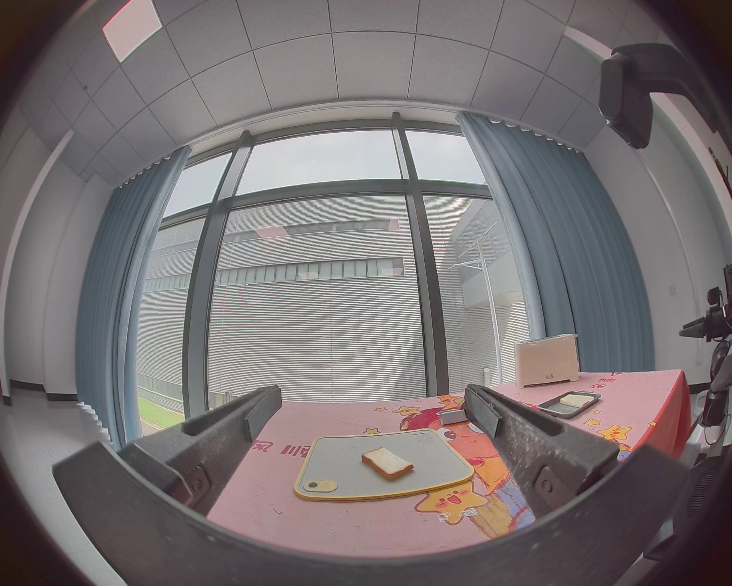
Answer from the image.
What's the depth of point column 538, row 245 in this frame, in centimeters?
Roughly 90.0 centimeters from the viewpoint.
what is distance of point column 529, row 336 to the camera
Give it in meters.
Depth: 0.907 meters.
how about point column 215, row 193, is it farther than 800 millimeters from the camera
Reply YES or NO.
YES
